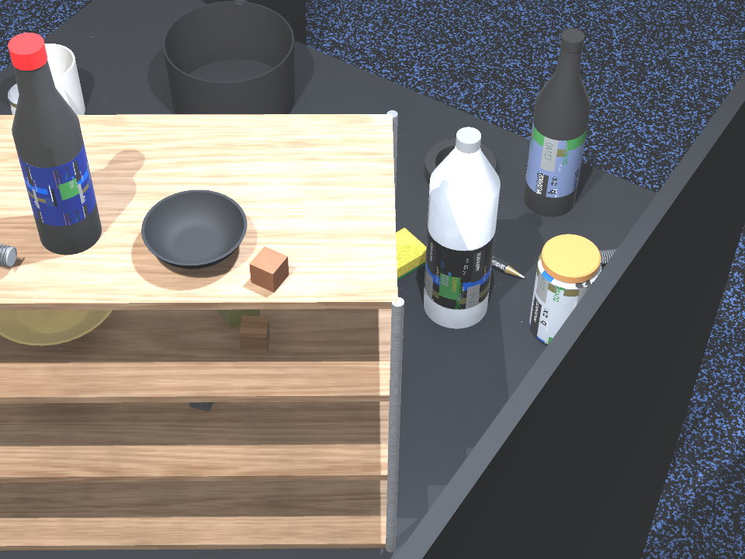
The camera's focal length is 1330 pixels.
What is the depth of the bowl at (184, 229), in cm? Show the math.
Real size ~ 9.9 cm
Opposite edges: (141, 229), (246, 229)
Size in the image = 246 - 141 = 105 px
Depth = focal length * real size / size in the image = 1330 * 9.9 / 105 = 125.4 cm
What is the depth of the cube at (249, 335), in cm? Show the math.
Real size ~ 3.1 cm
Opposite edges: (239, 335), (269, 335)
Size in the image = 269 - 239 = 30 px
Depth = focal length * real size / size in the image = 1330 * 3.1 / 30 = 137.4 cm
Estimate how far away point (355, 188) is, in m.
1.34
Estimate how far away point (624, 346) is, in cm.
152.0
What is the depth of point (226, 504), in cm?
159.9
